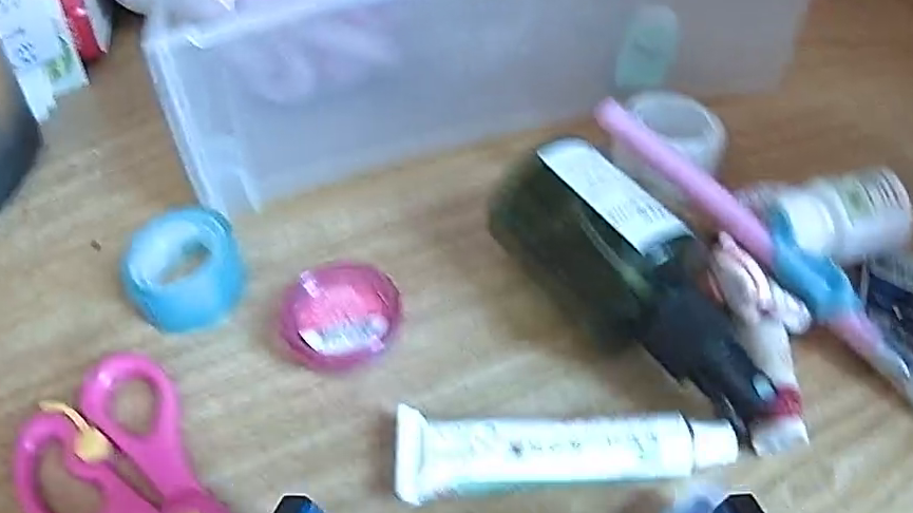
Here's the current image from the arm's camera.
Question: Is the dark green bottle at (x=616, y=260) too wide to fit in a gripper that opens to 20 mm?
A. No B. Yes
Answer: B

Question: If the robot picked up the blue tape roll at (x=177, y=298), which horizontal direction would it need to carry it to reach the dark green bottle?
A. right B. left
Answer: A

